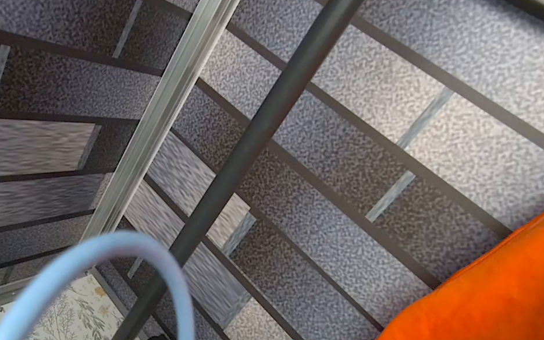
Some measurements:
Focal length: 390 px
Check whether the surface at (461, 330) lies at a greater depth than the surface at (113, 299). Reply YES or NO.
NO
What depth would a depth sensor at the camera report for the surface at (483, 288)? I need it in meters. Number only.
0.418
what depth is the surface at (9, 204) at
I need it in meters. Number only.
0.475
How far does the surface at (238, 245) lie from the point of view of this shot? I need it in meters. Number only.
0.597
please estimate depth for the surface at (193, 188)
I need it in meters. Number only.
0.624
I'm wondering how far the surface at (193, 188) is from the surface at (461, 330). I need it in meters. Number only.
0.379
